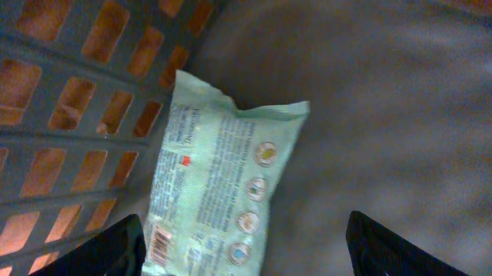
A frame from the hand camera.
EE-frame vertical error the green packet:
3 mm up
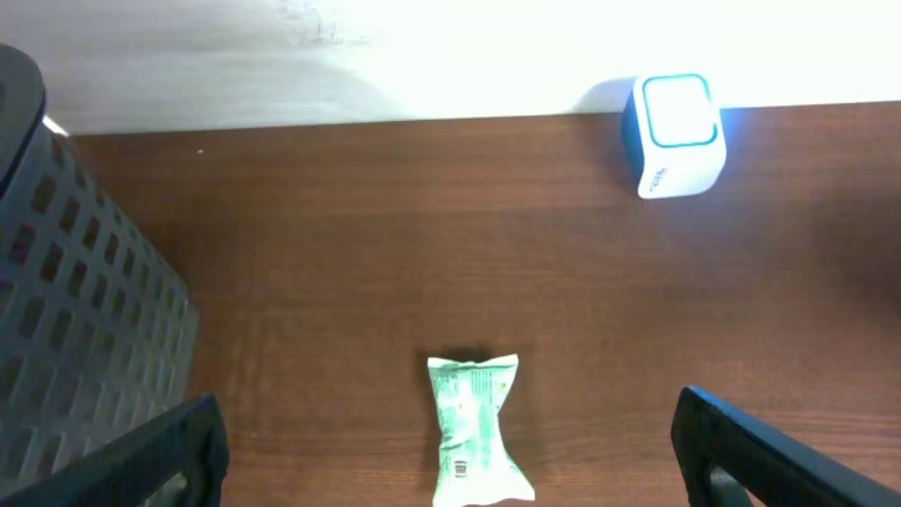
EE-frame vertical error the green packet:
264 mm down
